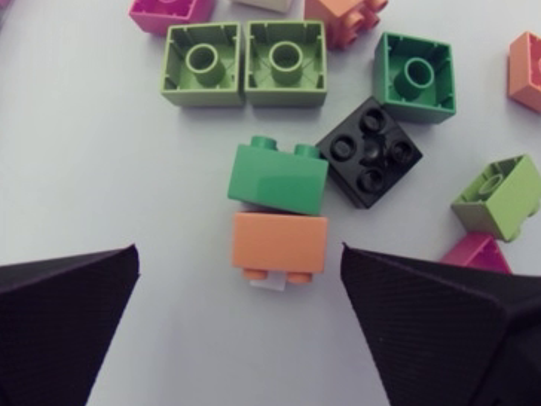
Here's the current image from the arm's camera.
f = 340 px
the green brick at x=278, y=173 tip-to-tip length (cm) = 3
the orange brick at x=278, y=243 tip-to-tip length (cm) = 3
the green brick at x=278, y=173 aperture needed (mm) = 19
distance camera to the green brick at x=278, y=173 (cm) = 11
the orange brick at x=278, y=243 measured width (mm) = 18
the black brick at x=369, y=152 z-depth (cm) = 12
